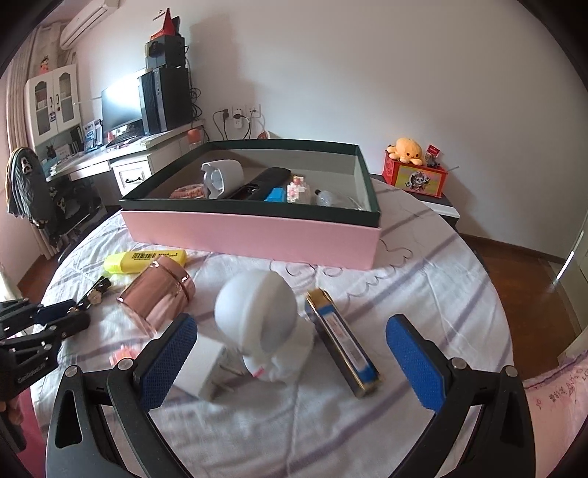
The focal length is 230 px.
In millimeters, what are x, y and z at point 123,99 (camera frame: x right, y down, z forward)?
(-1120, -1023, 945)

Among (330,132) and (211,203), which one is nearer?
(211,203)

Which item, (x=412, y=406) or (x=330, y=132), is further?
(x=330, y=132)

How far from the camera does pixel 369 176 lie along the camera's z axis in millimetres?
229

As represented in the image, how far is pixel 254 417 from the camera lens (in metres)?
0.107

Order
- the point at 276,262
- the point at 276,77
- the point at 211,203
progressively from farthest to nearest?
the point at 276,77
the point at 276,262
the point at 211,203

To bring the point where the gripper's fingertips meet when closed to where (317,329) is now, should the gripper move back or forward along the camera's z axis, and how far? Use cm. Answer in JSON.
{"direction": "forward", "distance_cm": 2.0}

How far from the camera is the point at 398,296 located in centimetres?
17.3

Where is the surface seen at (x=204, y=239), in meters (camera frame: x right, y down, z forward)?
(-0.084, -0.013, 0.214)

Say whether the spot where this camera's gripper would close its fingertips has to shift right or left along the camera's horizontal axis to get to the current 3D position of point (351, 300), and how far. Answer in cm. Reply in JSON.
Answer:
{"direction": "right", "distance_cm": 4.8}

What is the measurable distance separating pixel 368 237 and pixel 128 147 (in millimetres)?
1138

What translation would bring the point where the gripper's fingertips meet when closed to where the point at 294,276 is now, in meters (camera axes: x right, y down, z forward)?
(0.003, -0.015, 0.067)

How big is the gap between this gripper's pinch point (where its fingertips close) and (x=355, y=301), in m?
0.067

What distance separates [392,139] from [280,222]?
4.079 feet

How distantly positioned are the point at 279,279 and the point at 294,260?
9.3 centimetres

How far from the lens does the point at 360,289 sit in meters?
0.182

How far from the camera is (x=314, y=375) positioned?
12.8cm

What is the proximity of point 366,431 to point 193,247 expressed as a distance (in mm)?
223

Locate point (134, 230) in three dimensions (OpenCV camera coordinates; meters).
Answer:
(-0.189, -0.026, 0.228)

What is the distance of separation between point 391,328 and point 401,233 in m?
0.173

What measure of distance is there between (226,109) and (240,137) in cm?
20.8

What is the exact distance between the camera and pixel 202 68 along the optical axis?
952mm

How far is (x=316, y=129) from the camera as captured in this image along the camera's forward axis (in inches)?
45.05

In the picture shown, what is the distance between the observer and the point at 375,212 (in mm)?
167

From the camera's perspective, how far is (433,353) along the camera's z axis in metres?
0.068

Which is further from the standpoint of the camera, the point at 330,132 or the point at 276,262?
the point at 330,132

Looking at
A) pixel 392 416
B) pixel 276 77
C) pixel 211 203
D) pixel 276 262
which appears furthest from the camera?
pixel 276 77
